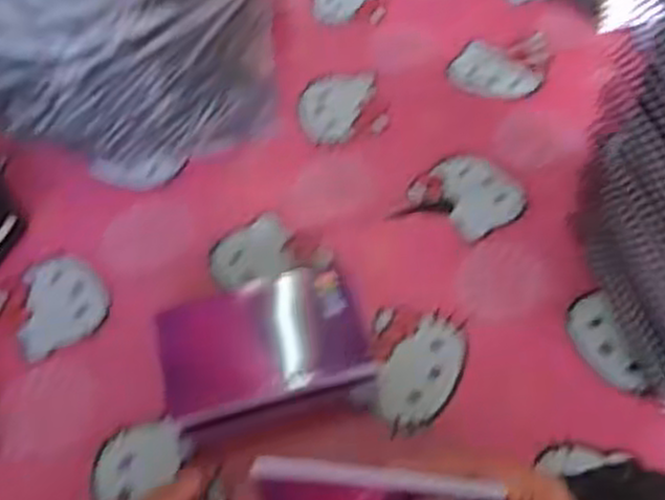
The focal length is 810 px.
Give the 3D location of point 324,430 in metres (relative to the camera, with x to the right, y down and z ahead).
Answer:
(-0.005, 0.113, 0.529)

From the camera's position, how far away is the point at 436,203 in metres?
0.623

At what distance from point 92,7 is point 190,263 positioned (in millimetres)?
198

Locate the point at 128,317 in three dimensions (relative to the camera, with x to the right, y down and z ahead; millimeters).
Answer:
(-145, 46, 589)

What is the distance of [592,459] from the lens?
0.502 metres

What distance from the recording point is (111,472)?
527 mm

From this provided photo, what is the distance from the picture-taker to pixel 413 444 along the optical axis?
0.524 meters

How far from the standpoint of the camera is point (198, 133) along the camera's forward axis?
65.1cm

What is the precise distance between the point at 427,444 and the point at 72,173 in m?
0.365

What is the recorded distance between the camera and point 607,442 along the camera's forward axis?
19.92 inches

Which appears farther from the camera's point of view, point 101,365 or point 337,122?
point 337,122

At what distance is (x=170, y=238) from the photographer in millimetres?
623

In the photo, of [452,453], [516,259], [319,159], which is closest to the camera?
[452,453]

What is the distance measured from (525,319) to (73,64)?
37.3cm

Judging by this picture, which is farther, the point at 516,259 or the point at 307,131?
the point at 307,131

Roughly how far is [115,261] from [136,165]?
0.287ft

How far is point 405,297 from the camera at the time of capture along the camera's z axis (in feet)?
1.895

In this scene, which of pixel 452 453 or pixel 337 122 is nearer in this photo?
pixel 452 453

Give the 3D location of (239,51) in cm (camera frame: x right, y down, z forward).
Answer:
(-7.8, -16.7, 66.8)

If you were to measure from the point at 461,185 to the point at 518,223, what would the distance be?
56mm

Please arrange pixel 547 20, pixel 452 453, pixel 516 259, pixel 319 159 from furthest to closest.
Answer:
pixel 547 20 > pixel 319 159 > pixel 516 259 > pixel 452 453

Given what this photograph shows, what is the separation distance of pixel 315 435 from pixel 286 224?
0.165 m

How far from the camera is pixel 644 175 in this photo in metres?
0.455
